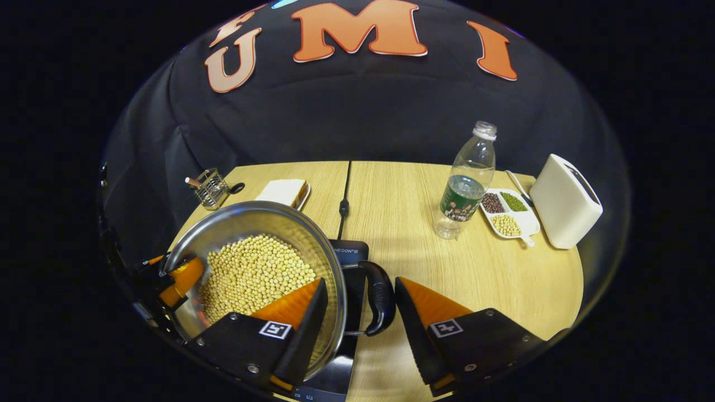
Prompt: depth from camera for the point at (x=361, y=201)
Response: 0.359 m.

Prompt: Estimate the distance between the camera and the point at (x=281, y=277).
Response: 0.186 m.

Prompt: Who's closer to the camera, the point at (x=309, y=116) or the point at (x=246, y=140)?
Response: The point at (x=309, y=116).

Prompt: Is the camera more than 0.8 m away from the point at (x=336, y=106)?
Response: No.

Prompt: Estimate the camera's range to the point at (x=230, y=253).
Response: 0.203 m.

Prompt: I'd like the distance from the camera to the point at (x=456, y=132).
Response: 0.420 m.

